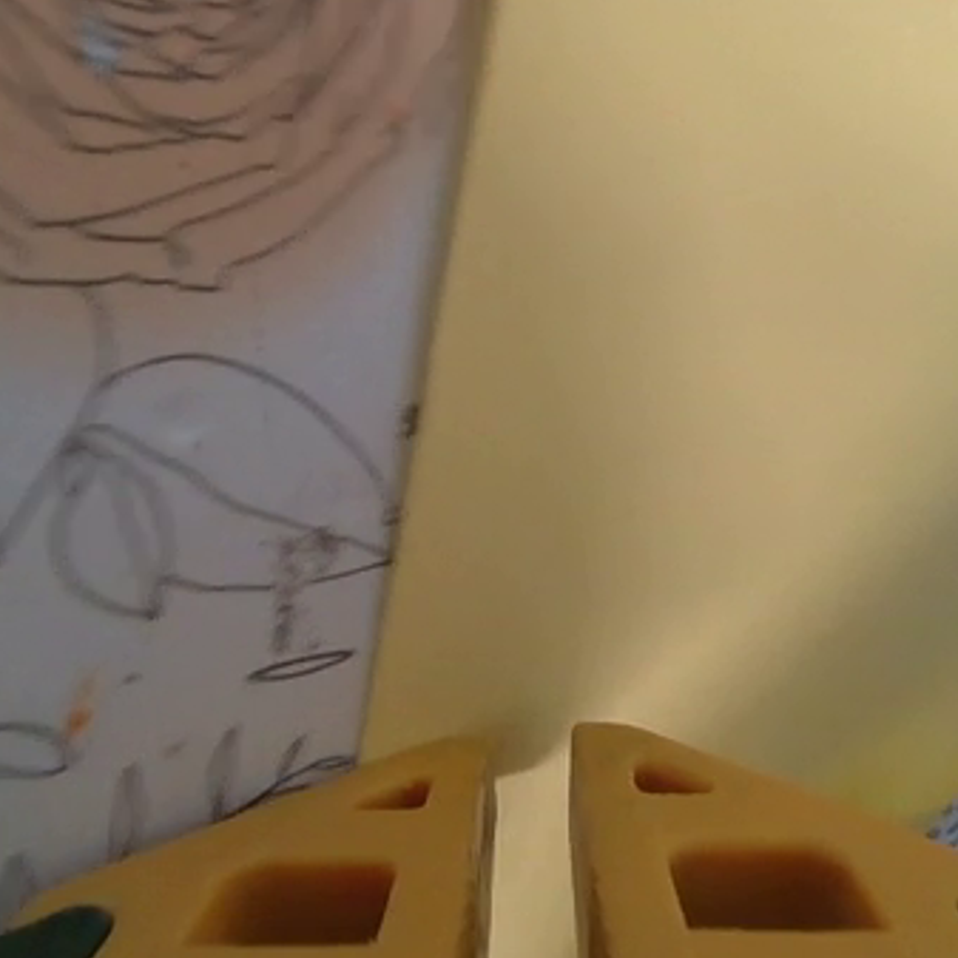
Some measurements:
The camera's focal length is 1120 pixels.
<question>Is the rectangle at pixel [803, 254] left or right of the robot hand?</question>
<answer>right</answer>
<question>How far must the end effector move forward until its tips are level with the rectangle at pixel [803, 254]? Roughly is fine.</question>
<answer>22 millimetres</answer>
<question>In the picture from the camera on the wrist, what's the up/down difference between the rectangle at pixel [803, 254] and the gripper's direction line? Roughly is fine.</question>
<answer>39 millimetres up</answer>
